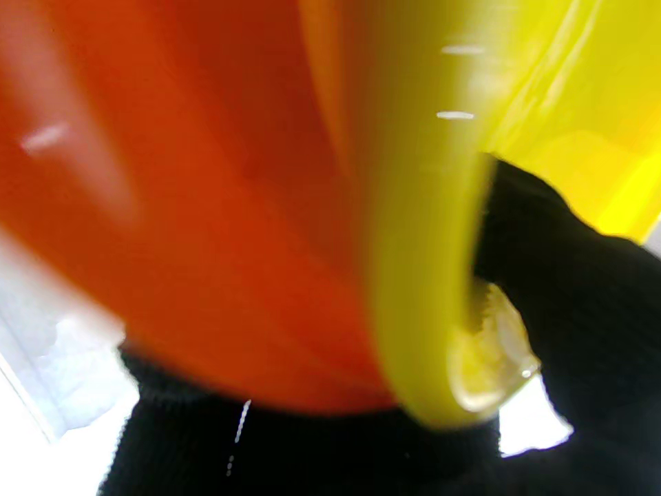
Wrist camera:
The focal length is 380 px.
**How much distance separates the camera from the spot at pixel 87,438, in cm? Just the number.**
61.0

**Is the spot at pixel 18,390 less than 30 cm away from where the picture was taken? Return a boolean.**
false

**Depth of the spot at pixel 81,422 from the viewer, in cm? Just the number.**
59.8

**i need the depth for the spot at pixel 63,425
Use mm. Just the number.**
591

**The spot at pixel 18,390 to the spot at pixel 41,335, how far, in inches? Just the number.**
4.2

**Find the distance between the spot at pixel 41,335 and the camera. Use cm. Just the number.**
49.8

